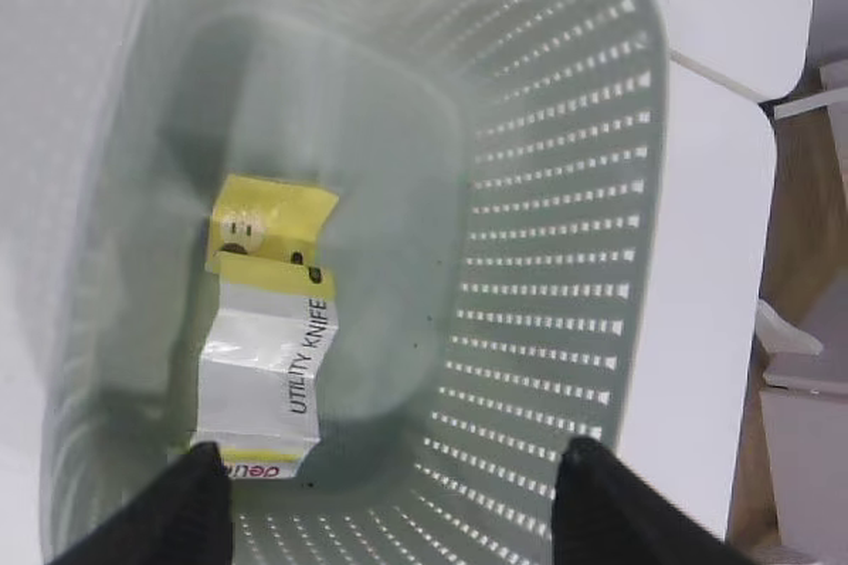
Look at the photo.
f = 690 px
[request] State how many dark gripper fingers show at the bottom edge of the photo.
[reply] Two dark gripper fingers show at the bottom edge.
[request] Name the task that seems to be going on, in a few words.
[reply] Handling discarded packaging in a basket
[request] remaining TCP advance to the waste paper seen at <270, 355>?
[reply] approximately 9.8 centimetres
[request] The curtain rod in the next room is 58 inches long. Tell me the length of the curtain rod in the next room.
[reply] The curtain rod is 58 inches long.
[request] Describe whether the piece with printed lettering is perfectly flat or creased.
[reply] It is creased, with several folds across it.
